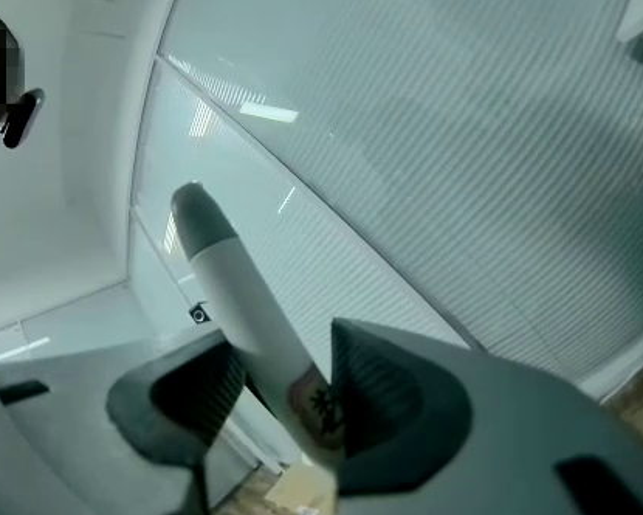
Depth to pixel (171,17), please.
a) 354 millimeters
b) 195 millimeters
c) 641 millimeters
c)

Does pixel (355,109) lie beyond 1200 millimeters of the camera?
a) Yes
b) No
b)

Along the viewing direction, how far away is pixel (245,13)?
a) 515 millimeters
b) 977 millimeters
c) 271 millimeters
a)

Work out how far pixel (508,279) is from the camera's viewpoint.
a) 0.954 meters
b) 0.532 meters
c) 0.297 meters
b)

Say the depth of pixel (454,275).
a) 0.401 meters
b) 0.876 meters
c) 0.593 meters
c)

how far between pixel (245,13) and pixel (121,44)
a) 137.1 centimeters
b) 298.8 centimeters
a)

